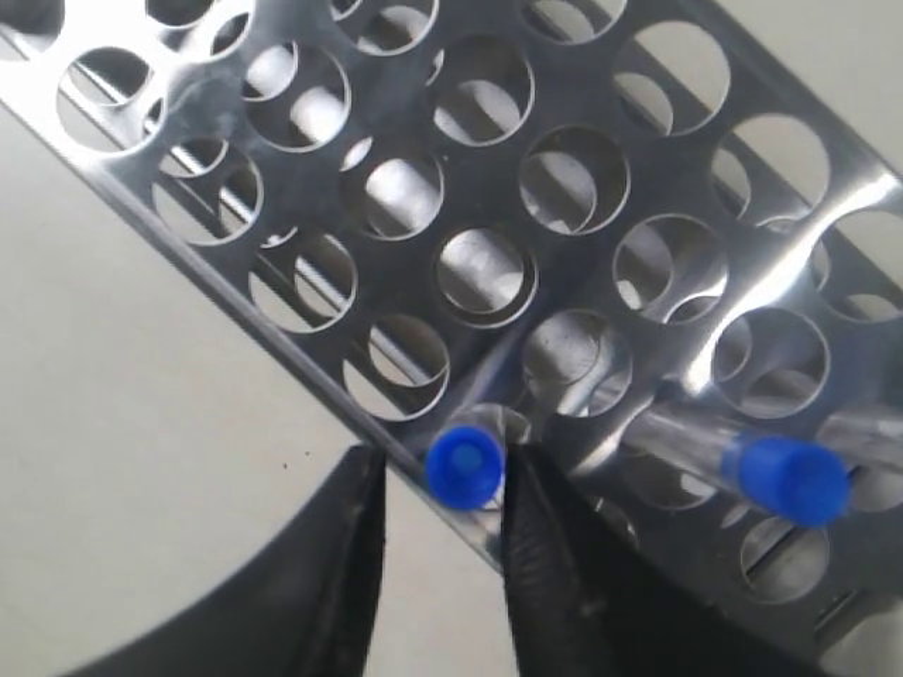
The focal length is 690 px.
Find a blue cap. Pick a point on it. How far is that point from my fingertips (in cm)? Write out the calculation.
Where the fingertips would meet: pixel (446, 494), depth: about 12.0 cm
Blue cap: pixel (466, 461), depth: about 10.0 cm
Forward = object depth - fingertip depth = 10.0 - 12.0 = -2.0 cm
Right of the fingertips: about 0.3 cm
Down from the fingertips: about -1.0 cm
Total distance = sqrt(forward^2 + right^2 + down^2) = sqrt((-2.0)^2 + 0.3^2 + (-1.0)^2) = 2.3 cm
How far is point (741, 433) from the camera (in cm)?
11.7
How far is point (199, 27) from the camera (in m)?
0.142
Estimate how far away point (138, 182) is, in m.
0.139
